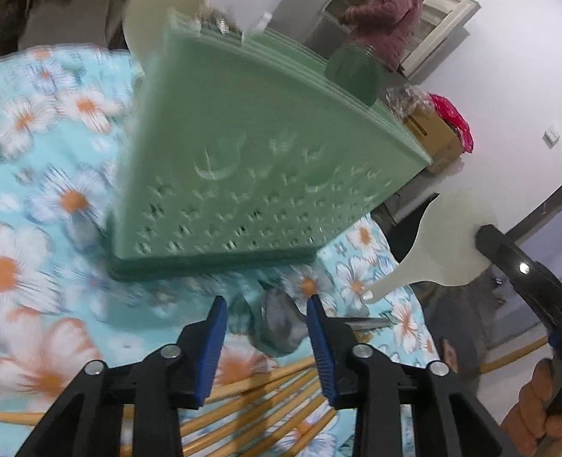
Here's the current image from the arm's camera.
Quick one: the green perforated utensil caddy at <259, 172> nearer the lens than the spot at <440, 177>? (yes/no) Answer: yes
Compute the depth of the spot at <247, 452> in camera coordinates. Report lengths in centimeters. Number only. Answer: 10.9
